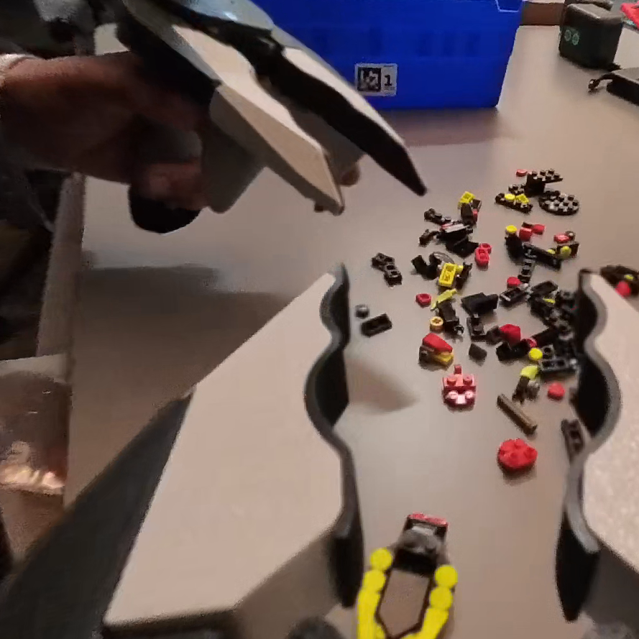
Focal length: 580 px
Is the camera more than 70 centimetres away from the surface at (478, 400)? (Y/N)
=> N.
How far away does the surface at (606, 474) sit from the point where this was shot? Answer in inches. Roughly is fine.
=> 3 inches.
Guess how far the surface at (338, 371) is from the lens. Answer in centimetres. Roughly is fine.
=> 11 centimetres.
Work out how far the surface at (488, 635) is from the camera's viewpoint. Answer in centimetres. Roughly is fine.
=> 19 centimetres.
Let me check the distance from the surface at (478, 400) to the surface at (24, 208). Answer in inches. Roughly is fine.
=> 10 inches.
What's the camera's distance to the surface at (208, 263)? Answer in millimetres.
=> 379 millimetres.
